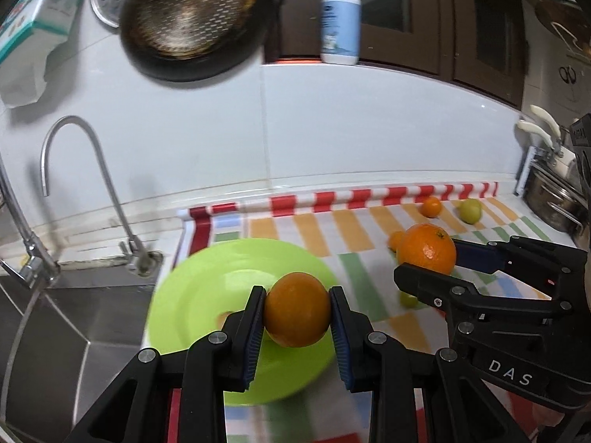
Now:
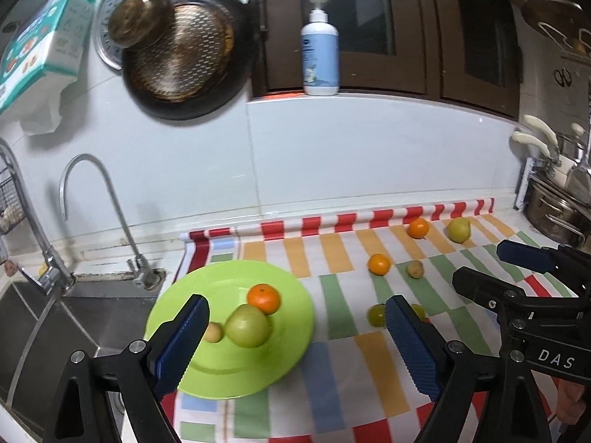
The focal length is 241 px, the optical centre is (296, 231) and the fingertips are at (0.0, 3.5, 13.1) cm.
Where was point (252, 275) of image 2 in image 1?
[266, 255]
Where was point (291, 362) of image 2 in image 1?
[328, 354]
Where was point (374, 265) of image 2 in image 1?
[394, 244]
